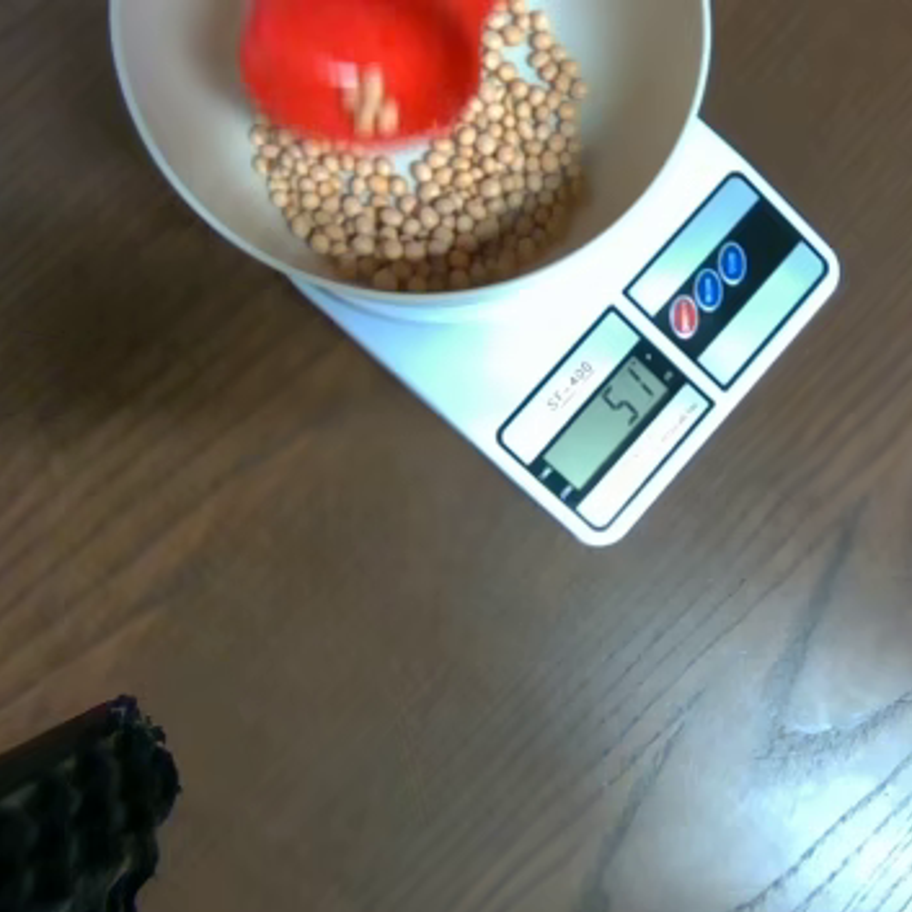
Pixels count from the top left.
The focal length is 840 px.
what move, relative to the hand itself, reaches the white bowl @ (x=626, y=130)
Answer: Right 2.0 centimetres / up 5.0 centimetres / forward 22.6 centimetres
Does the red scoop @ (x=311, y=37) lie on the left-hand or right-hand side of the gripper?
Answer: Left
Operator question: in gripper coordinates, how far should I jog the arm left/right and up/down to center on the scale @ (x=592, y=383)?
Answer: Right 1.0 centimetres / down 3.8 centimetres
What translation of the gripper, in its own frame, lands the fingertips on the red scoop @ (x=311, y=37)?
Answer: Left 6.6 centimetres / up 7.7 centimetres / forward 17.3 centimetres
